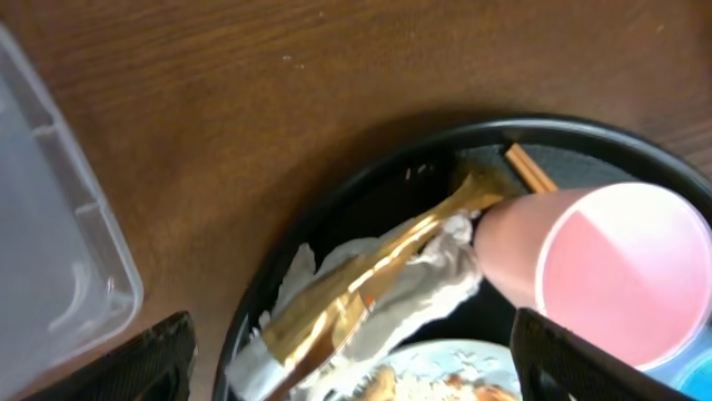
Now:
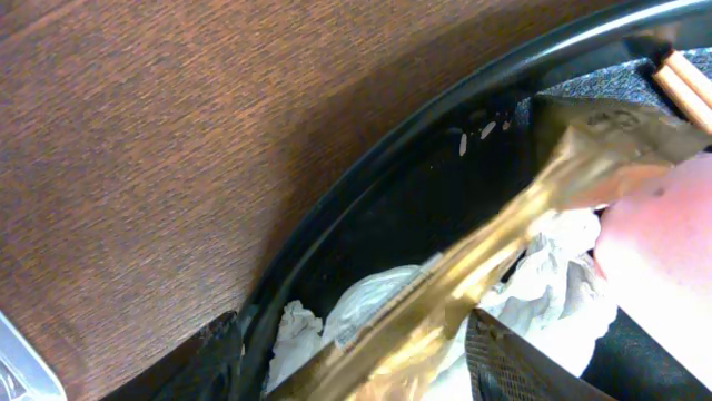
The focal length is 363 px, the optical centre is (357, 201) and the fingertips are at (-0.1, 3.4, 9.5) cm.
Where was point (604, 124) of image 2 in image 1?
[482, 175]
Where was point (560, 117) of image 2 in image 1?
[464, 168]
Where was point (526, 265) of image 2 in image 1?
[433, 245]
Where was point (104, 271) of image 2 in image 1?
[188, 219]
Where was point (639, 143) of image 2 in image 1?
[494, 186]
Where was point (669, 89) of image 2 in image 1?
[513, 162]
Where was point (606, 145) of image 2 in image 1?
[481, 185]
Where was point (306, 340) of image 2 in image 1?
[305, 276]
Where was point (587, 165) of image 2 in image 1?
[473, 192]
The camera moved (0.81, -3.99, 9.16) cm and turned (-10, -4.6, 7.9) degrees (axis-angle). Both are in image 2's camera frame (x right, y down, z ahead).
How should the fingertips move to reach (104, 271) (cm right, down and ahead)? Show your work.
Match in image 1: (188, 219)
Lens distortion: small
Corrected for the turn = (188, 219) rotated by (10, 4.6, -7.9) degrees = (222, 176)
Parallax in x = 222 - 104 = 118 px
Pixels from centre = 222 - 357 = -135 px
Depth = (focal length * move right - pixels from centre * move ahead) / parallax = (363 * 0.81 - (-135) * 9.16) / 118 = (294.03 - (-1236.6)) / 118 = 1530.63 / 118 = 13.0 cm
Right of the camera = (x - centre x) * depth / focal length = (104 - 357) * 13.0 / 363 = -9.1 cm
Down from the camera = (y - centre y) * depth / focal length = (271 - 201) * 13.0 / 363 = 2.5 cm
Offset = (right, down, depth) - fingertips = (-9.1, 2.5, 13.0) - (-0.1, 3.4, 9.5) = (-9.0, -0.9, 3.5) cm
Would the fingertips close on that exact spot? no
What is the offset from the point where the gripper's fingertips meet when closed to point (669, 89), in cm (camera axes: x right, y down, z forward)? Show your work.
Match in image 1: (513, 162)
Lens distortion: small
Corrected for the turn = (513, 162) rotated by (10, 4.6, -7.9) degrees = (544, 68)
Parallax in x = 544 - 669 = -125 px
Pixels from centre = 544 - 357 = 187 px
Depth = (focal length * move right - pixels from centre * move ahead) / parallax = (363 * 0.81 - 187 * 9.16) / (-125) = (294.03 - 1712.92) / (-125) = -1418.89 / (-125) = 11.4 cm
Right of the camera = (x - centre x) * depth / focal length = (669 - 357) * 11.4 / 363 = 9.8 cm
Down from the camera = (y - centre y) * depth / focal length = (89 - 201) * 11.4 / 363 = -3.5 cm
Offset = (right, down, depth) - fingertips = (9.8, -3.5, 11.4) - (-0.1, 3.4, 9.5) = (9.9, -6.9, 1.9) cm
Would the fingertips close on that exact spot? no
